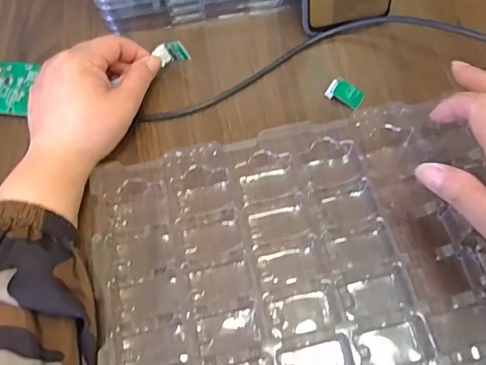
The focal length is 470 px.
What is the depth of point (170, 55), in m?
0.363
